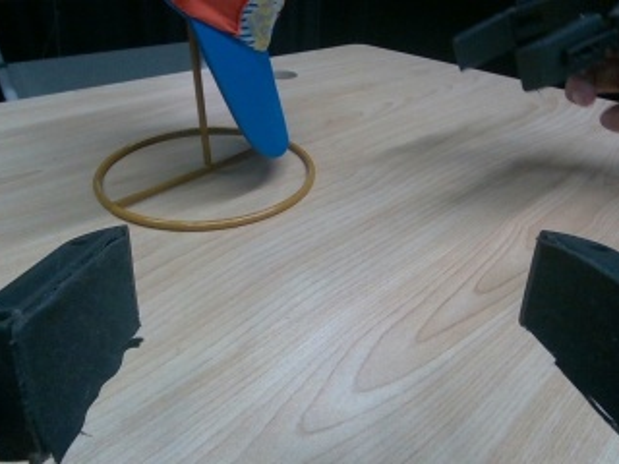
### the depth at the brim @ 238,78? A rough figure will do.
~24 cm.

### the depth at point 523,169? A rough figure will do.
~34 cm.

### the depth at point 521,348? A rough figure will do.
~19 cm.

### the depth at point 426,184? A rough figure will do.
~31 cm.

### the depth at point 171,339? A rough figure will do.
~18 cm.

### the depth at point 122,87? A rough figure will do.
~48 cm.

